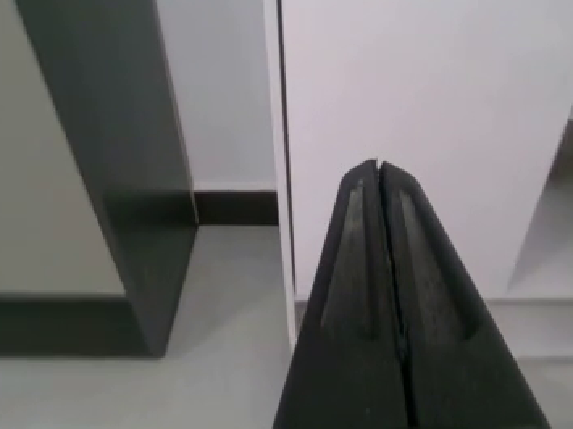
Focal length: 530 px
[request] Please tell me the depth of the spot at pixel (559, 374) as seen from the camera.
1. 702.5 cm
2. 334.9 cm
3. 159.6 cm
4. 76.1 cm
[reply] 4. 76.1 cm
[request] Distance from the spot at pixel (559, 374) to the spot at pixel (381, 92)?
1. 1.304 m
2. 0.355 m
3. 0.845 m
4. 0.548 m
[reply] 4. 0.548 m
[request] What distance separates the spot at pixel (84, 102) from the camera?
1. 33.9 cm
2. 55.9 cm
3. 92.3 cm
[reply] 2. 55.9 cm
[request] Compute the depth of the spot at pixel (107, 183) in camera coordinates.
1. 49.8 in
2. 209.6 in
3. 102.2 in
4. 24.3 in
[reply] 4. 24.3 in
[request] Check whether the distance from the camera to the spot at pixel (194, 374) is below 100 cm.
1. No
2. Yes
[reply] 2. Yes
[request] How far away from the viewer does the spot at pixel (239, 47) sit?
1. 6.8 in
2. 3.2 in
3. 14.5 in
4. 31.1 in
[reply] 4. 31.1 in
